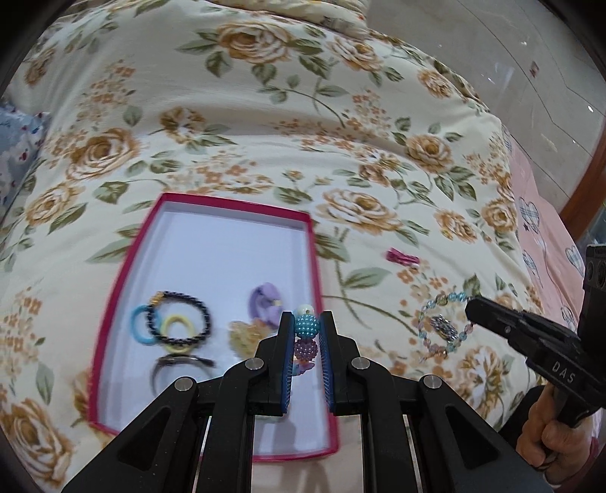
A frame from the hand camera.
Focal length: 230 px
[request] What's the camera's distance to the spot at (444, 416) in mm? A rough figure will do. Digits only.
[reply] 47
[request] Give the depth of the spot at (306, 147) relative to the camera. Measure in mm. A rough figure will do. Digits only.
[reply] 483
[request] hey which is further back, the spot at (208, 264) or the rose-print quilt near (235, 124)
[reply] rose-print quilt near (235, 124)
